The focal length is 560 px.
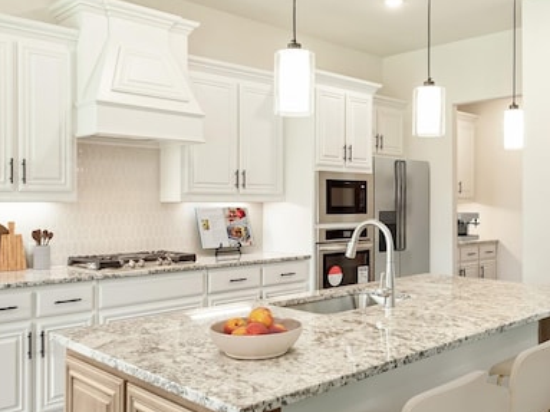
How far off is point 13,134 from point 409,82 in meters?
4.14

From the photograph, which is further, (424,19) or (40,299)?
(424,19)

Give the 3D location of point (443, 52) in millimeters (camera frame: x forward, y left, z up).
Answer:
(5799, -1756, 1602)

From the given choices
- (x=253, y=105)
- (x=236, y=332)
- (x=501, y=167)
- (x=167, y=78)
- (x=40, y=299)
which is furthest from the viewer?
(x=501, y=167)

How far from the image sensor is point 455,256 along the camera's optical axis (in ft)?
19.0

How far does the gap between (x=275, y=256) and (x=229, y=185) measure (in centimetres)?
69

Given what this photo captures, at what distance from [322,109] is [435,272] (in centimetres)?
221

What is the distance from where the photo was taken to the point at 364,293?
2.74 metres

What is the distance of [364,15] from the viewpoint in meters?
4.95

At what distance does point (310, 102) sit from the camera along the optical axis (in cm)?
213

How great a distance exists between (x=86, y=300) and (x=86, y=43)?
161cm

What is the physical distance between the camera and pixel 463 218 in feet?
22.7

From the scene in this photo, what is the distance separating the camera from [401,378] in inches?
82.7

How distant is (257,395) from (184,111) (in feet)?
9.62

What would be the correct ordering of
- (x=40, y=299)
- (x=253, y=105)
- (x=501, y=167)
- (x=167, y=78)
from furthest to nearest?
(x=501, y=167), (x=253, y=105), (x=167, y=78), (x=40, y=299)

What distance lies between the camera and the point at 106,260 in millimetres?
3764

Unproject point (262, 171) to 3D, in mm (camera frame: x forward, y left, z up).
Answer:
(4784, 102, 289)

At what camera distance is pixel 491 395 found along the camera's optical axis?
197 centimetres

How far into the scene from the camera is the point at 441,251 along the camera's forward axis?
581 centimetres

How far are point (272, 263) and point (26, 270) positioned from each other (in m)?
1.73

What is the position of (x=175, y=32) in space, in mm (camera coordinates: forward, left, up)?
(4098, 693, 1229)

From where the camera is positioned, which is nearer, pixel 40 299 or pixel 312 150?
pixel 40 299

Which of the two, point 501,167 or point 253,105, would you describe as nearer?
point 253,105
